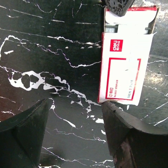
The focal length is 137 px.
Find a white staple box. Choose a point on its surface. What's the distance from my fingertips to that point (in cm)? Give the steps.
Where the fingertips would meet: pixel (74, 103), depth ≈ 14.9 cm
White staple box: pixel (126, 66), depth ≈ 12.0 cm
Forward = object depth - fingertip depth = 12.0 - 14.9 = -2.9 cm
Right of the fingertips ≈ 4.6 cm
Down from the fingertips ≈ -3.6 cm
Distance = sqrt(forward^2 + right^2 + down^2) = sqrt((-2.9)^2 + 4.6^2 + (-3.6)^2) = 6.5 cm
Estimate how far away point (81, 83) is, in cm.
14.6
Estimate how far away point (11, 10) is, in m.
0.124
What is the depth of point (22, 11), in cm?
12.3
